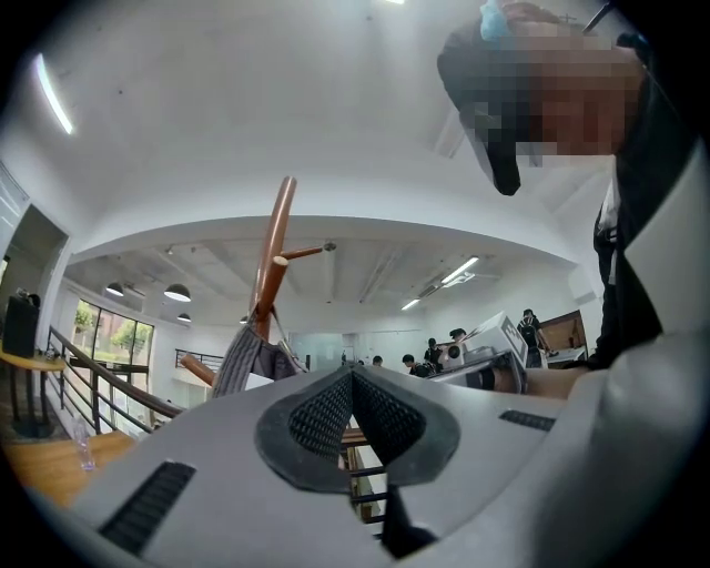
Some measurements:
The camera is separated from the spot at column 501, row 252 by 134.8 centimetres.
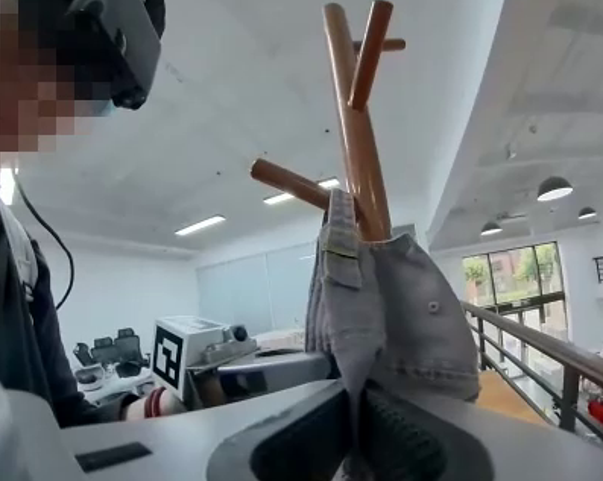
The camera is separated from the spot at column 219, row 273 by 520.5 centimetres.
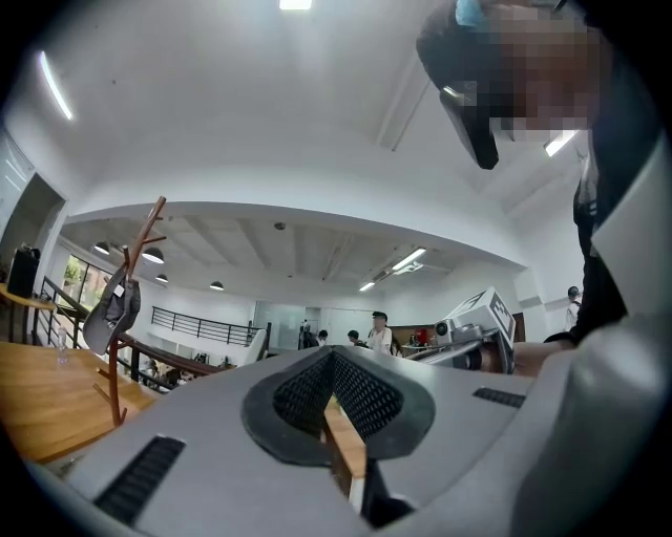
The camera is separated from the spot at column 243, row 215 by 119.6 centimetres.
